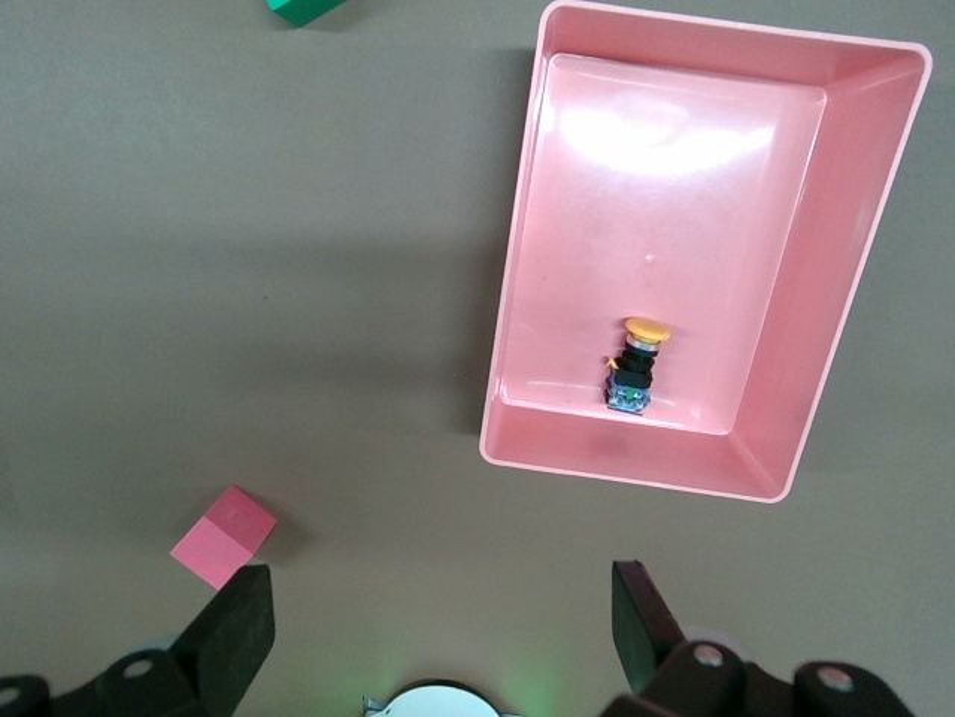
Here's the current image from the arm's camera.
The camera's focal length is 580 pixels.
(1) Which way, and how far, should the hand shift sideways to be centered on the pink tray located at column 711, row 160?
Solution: 19.9 centimetres right or so.
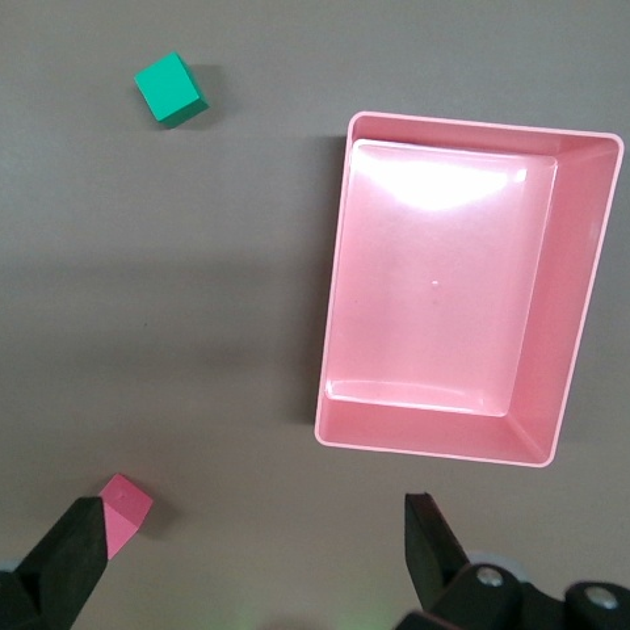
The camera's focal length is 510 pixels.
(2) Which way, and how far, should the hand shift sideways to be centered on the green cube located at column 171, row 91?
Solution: 10.1 centimetres left or so.
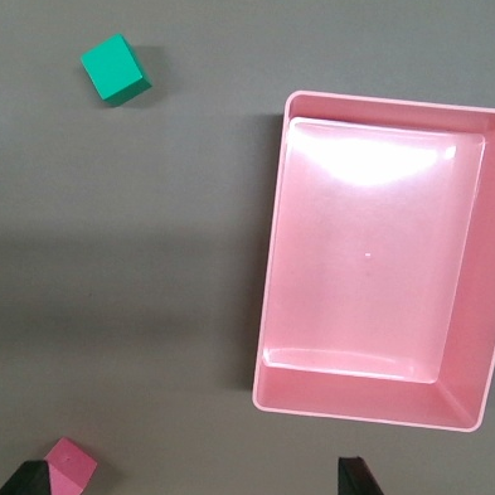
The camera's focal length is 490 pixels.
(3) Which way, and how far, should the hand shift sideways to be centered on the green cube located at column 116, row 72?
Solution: 9.9 centimetres left or so.
